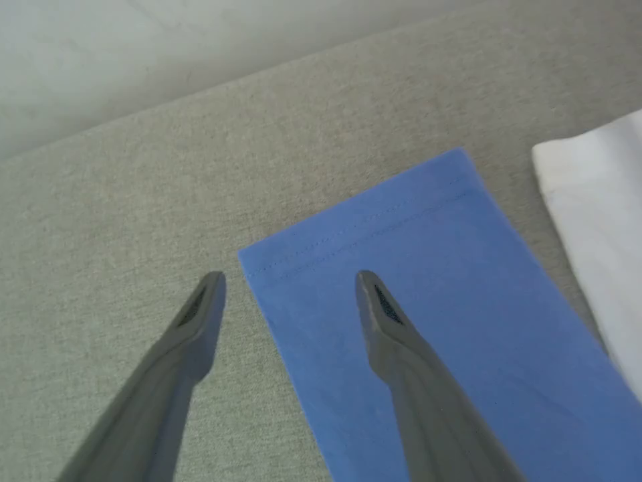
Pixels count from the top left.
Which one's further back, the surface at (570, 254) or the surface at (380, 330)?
Looks like the surface at (570, 254).
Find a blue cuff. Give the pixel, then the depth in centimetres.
(358, 207), 17 centimetres
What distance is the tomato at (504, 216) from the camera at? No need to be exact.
I can't answer that: there isn't a tomato in the photo.
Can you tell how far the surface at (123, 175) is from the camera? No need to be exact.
20 centimetres from the camera.
